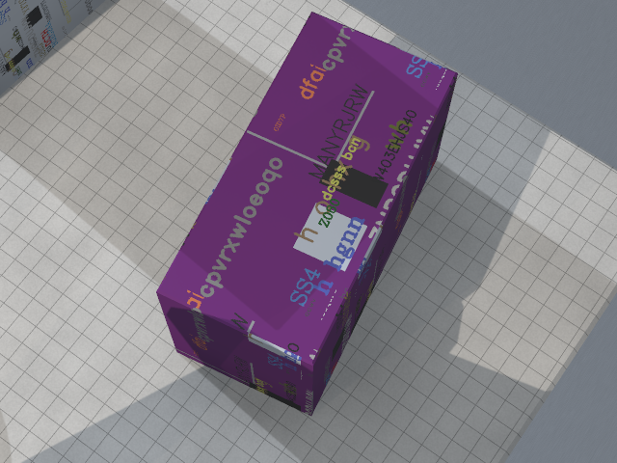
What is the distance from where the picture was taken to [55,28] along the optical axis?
1.749 ft

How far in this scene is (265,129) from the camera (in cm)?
44.4

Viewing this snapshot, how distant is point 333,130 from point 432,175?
0.297ft

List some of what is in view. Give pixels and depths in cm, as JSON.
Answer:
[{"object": "box", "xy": [308, 212], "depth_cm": 43.2}]

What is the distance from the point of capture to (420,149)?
444 millimetres

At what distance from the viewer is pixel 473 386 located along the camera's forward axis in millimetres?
490

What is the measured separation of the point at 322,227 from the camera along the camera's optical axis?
43.0 cm

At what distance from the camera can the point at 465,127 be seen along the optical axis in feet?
1.74

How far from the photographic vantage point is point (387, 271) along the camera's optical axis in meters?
0.51

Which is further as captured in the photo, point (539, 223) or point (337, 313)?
point (539, 223)

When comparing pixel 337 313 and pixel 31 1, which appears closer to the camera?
pixel 337 313

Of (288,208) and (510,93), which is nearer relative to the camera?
(288,208)

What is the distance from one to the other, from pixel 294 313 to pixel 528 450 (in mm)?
1035

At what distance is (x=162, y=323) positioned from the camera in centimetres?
49.8

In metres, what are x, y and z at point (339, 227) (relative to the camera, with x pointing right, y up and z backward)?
(0.011, 0.002, -0.430)

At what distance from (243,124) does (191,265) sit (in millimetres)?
120

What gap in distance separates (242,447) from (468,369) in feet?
0.31

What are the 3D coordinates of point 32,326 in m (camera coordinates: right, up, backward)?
(-0.111, -0.038, -0.498)
